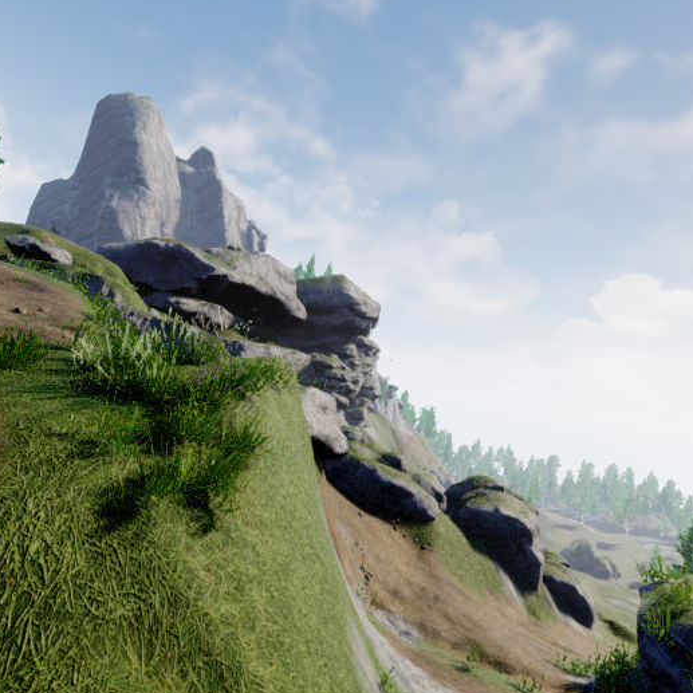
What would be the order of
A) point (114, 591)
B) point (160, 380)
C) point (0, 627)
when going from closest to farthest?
point (0, 627)
point (114, 591)
point (160, 380)

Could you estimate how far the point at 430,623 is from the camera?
50.1ft

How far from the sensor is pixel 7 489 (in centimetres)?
409

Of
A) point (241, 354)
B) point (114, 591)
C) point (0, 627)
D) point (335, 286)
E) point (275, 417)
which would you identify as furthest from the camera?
point (335, 286)

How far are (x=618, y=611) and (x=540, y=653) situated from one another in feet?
224

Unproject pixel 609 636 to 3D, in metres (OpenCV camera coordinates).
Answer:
(17.30, 19.09, 27.19)

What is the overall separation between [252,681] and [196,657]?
2.25 ft

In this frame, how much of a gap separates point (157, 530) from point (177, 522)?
28cm

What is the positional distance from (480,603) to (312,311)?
56.6 m

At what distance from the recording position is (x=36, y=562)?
3.80 m

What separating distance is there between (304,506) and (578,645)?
69.3 ft

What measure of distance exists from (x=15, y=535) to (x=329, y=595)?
5358 mm

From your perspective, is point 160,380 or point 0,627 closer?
point 0,627

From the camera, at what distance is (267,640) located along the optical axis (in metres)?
4.91

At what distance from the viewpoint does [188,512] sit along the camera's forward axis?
514 cm

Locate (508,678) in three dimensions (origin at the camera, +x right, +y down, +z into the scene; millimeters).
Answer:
(4579, 9383, 11689)

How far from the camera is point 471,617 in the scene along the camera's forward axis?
55.1ft

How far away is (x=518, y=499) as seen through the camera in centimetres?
2656

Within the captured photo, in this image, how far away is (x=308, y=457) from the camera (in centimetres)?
1257

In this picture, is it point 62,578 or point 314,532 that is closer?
point 62,578

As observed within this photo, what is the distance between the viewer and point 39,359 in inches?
276

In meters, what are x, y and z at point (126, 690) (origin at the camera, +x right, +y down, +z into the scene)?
(-1.82, 2.87, 3.53)
